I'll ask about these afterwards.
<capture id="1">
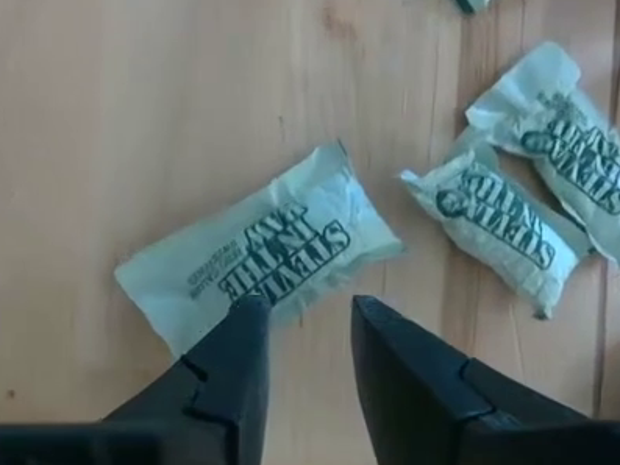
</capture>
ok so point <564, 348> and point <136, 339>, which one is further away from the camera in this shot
point <564, 348>
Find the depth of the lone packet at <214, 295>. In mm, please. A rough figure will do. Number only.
113
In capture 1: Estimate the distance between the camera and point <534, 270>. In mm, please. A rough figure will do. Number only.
124
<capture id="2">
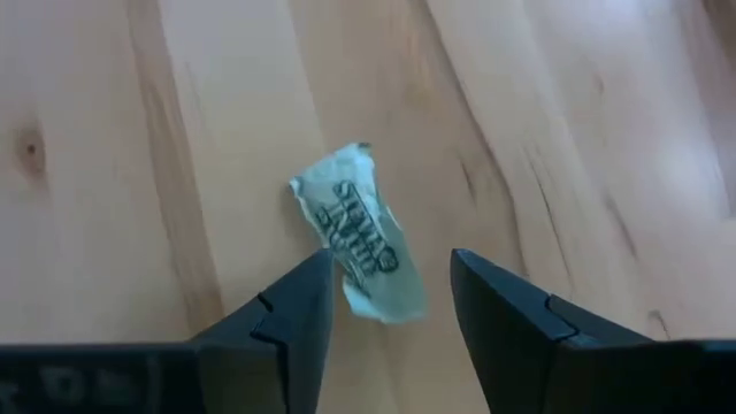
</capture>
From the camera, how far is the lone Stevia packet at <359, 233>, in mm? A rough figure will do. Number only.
114
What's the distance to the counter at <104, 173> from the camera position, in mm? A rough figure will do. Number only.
120
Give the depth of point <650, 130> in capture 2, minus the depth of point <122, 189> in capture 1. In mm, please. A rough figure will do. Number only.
25
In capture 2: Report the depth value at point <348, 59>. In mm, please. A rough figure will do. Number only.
134
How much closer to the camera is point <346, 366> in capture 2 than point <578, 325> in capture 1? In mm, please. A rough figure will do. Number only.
20
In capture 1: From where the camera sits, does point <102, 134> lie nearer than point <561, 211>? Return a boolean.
True
